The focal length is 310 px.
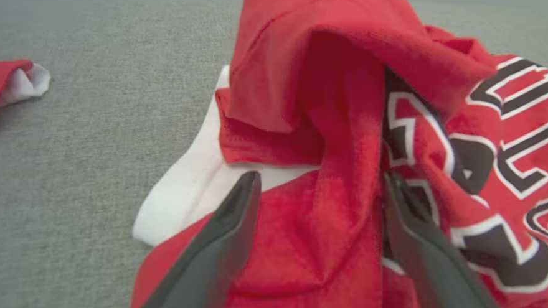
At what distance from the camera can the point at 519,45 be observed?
212 millimetres

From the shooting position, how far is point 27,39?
0.192 m

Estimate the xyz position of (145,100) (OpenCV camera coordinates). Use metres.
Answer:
(-0.065, -0.027, 0.166)

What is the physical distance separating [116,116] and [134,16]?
91 millimetres

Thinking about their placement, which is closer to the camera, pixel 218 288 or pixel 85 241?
pixel 218 288

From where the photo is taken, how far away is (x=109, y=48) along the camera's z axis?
0.191 meters

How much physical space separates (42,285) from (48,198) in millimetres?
36

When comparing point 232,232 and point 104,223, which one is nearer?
point 232,232

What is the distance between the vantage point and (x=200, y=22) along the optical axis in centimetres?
21.3

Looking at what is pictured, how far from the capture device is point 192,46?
0.196 m

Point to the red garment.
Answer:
(535,168)

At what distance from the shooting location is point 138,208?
0.129 meters

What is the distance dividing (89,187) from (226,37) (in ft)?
0.401

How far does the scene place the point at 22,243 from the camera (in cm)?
12.0

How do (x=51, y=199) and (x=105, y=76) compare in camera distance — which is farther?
(x=105, y=76)

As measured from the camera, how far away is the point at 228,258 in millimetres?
78

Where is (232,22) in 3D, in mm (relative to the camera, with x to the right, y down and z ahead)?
(-28, -90, 216)

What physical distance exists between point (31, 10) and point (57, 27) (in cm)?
3.0
